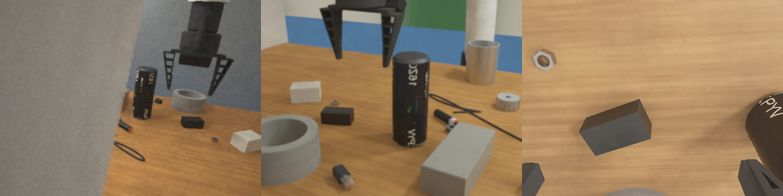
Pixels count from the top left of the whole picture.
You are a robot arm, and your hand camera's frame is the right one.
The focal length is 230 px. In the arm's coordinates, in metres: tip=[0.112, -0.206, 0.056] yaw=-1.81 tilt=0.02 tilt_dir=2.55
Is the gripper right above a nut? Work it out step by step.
Nut: pixel (541, 63)
Where the gripper would land: (650, 80)
Offset right in the picture ≈ -0.079 m
Offset up in the picture ≈ 0.017 m
Picture right, in the arm's axes = (cos(yaw), sin(yaw)) = (cos(-1.81), sin(-1.81)) = (-0.237, -0.972)
Picture up, in the arm's axes = (-sin(yaw), cos(yaw)) = (0.972, -0.237)
Move = offset right × picture right + offset up × picture up = -0.079 × (-0.237, -0.972) + 0.017 × (0.972, -0.237) = (0.035, 0.073) m
Target = tip + move = (0.112, -0.206) + (0.035, 0.073) = (0.147, -0.133) m
Length of the move = √(0.035² + 0.073²) = 0.081 m
Lined up (within 0.02 m)? 0.081 ≥ 0.02, so no
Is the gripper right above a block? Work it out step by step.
Block: pixel (617, 127)
Where the gripper would land: (650, 80)
Offset right in the picture ≈ -0.026 m
Offset up in the picture ≈ -0.029 m
Picture right, in the arm's axes = (cos(yaw), sin(yaw)) = (cos(-1.81), sin(-1.81)) = (-0.237, -0.972)
Picture up, in the arm's axes = (-sin(yaw), cos(yaw)) = (0.972, -0.237)
Move = offset right × picture right + offset up × picture up = -0.026 × (-0.237, -0.972) + (-0.029) × (0.972, -0.237) = (-0.022, 0.032) m
Target = tip + move = (0.112, -0.206) + (-0.022, 0.032) = (0.090, -0.174) m
Length of the move = √((-0.022)² + 0.032²) = 0.039 m
Lined up (within 0.02 m)? 0.039 ≥ 0.02, so no
